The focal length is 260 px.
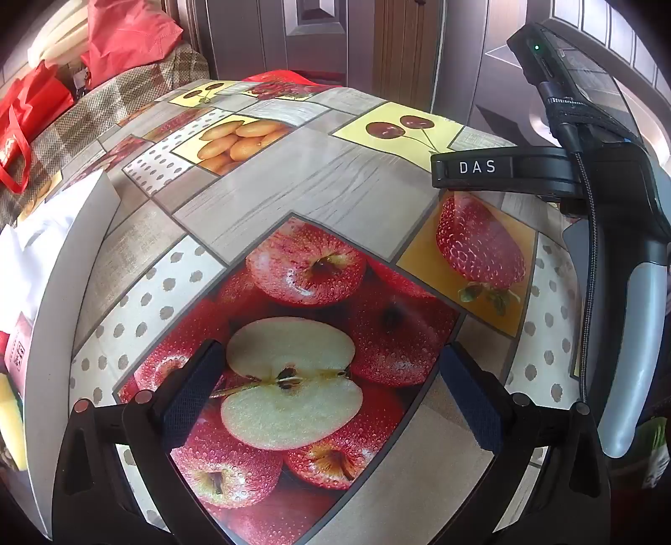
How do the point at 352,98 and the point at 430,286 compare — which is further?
the point at 352,98

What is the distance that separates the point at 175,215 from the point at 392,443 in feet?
0.668

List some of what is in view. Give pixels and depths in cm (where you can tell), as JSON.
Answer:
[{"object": "fruit-print tablecloth", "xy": [293, 188], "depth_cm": 17.8}, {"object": "yellow sponge", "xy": [10, 419]}, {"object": "white-walled box", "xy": [63, 268]}, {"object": "checked cushion", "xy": [97, 122]}]

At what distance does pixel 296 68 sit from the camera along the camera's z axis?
57.5 centimetres

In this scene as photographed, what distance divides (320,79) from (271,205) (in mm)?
633

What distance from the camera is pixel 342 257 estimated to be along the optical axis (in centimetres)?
14.2

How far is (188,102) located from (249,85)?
11.9cm

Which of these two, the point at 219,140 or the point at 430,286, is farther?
the point at 219,140

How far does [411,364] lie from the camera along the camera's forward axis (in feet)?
0.357

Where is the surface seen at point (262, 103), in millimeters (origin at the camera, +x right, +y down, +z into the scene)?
(-94, -232, 287)

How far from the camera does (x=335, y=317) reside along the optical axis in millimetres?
123

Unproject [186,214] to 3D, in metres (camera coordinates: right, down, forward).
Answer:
(-0.110, -0.045, 0.170)

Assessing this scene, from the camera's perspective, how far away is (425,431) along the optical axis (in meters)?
0.091

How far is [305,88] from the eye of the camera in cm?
31.0

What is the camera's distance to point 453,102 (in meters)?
0.403

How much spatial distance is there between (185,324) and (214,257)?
0.046 m

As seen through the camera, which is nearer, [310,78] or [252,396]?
[252,396]

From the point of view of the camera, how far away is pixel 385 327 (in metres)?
0.119
